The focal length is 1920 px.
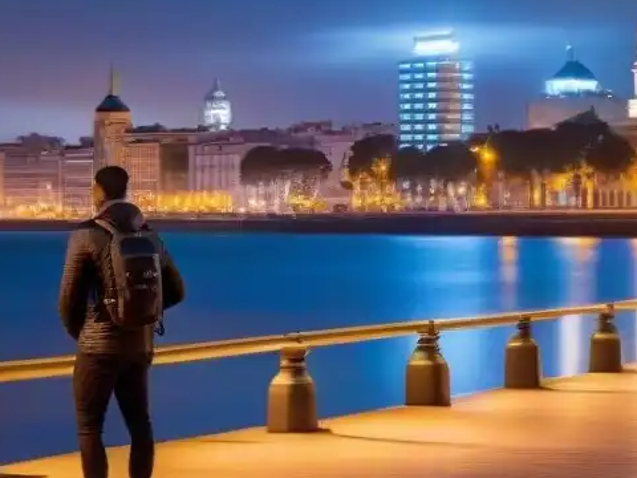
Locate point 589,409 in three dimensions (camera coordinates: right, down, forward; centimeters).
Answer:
(333, 209, 2364)

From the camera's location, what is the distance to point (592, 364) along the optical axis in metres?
30.3

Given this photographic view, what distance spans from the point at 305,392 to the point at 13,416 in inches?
1127

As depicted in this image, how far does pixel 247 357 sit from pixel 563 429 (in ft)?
154

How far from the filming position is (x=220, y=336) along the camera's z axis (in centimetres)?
7984

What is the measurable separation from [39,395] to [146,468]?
40.5 metres

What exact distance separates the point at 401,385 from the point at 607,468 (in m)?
39.2

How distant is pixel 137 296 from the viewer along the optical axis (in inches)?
509

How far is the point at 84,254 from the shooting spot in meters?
13.0

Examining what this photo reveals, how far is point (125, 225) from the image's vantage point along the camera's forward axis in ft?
42.9

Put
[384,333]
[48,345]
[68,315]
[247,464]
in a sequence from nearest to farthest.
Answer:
[68,315]
[247,464]
[384,333]
[48,345]

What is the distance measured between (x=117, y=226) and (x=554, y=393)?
46.1 feet

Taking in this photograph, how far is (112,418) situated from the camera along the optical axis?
142 ft

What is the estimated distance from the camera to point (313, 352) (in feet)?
225

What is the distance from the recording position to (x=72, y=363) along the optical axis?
16.5m

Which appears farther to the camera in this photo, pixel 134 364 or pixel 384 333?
pixel 384 333

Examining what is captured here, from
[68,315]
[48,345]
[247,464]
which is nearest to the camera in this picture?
[68,315]

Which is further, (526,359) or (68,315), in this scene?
(526,359)

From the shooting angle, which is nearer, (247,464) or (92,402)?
(92,402)

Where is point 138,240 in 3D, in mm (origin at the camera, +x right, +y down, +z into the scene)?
(-1216, 13, 13012)

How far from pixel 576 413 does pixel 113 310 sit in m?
11.2

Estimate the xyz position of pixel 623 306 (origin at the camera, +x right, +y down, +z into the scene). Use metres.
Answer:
(5.01, 1.10, 31.62)

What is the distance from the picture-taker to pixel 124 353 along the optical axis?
13249mm
